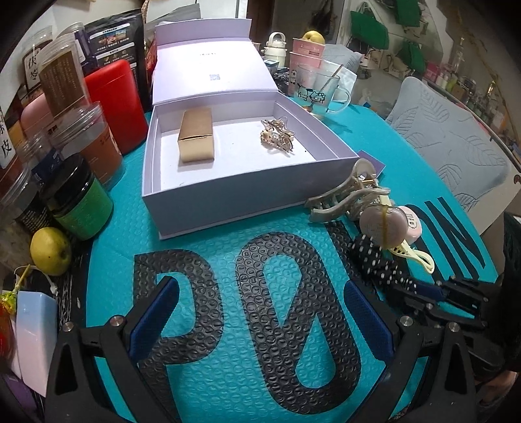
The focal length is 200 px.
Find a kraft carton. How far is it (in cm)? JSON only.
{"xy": [196, 135], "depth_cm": 22.1}
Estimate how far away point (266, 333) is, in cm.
13.8
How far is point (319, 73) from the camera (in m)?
0.324
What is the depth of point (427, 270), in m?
0.139
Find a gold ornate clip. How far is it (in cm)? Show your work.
Location: (277, 138)
Edges: (260, 133), (294, 136)
Apparent span = √((294 − 260)² + (136 − 133)²) = 34 px
Real span ≈ 4.9 cm
Depth = focal length × real span ÷ apparent span = 200 × 4.9 ÷ 34 = 28.8 cm
